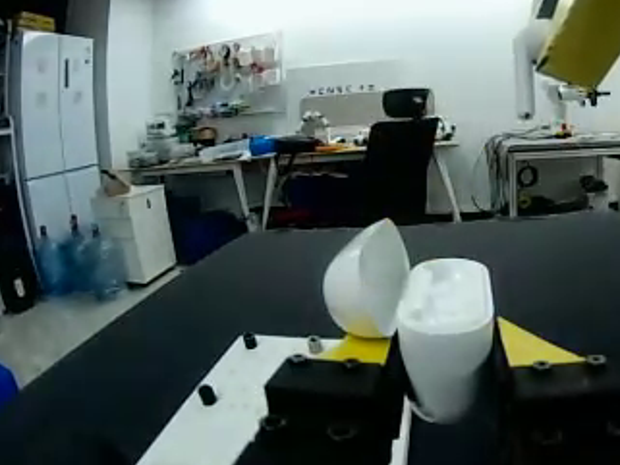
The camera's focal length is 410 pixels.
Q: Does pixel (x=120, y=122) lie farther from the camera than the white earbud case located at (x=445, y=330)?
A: Yes
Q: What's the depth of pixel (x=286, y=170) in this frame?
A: 283 centimetres or so.
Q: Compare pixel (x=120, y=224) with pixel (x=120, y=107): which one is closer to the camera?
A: Pixel (x=120, y=224), it seems.
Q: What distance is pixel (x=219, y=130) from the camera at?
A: I'd say 345 centimetres.
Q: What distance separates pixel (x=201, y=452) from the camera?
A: The depth is 22 centimetres.
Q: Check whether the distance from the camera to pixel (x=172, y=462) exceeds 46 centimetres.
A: No
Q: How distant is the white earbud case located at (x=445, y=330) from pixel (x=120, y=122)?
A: Best guess: 380 centimetres.
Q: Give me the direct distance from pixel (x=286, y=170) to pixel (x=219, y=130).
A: They're about 99 centimetres apart.
